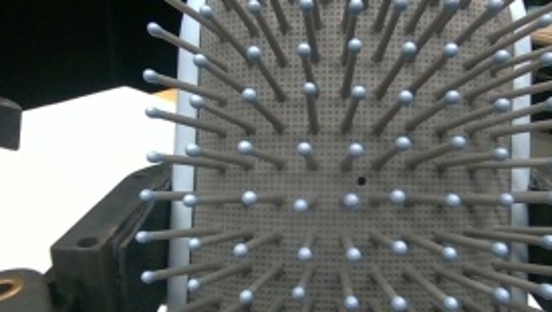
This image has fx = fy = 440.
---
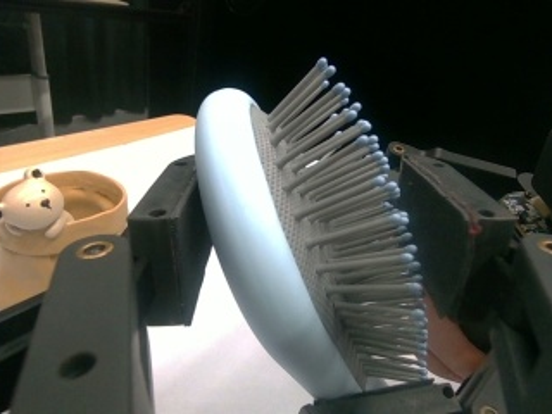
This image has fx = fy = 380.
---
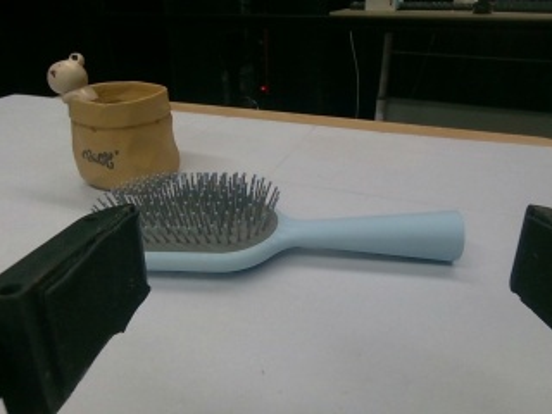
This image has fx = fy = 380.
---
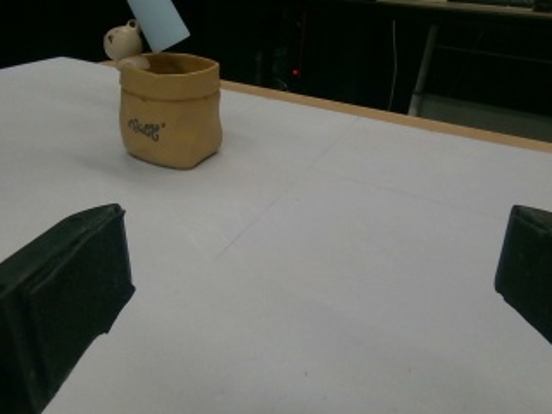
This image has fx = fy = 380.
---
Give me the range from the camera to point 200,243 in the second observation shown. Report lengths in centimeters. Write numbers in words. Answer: Ten centimetres
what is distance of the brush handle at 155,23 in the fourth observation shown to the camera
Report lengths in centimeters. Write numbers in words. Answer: Twenty-seven centimetres
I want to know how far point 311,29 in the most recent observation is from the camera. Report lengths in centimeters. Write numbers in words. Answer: One hundred eighty-five centimetres
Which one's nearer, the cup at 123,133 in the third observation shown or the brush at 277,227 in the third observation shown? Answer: The brush
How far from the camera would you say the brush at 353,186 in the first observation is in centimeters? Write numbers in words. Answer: Eight centimetres
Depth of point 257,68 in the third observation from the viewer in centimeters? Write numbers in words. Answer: Two hundred one centimetres
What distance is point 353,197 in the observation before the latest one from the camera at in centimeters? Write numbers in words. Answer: Thirty centimetres
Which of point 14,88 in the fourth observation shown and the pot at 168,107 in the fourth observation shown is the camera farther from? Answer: Point 14,88 in the fourth observation shown
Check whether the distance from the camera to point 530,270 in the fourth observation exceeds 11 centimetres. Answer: No
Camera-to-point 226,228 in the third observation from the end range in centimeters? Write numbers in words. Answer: Nine centimetres
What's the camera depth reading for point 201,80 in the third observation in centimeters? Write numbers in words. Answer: One hundred sixty-five centimetres
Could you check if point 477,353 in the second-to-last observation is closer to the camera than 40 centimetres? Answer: Yes
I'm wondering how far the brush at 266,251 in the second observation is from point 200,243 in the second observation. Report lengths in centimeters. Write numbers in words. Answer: Two centimetres
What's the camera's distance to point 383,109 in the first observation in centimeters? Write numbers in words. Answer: Eight centimetres
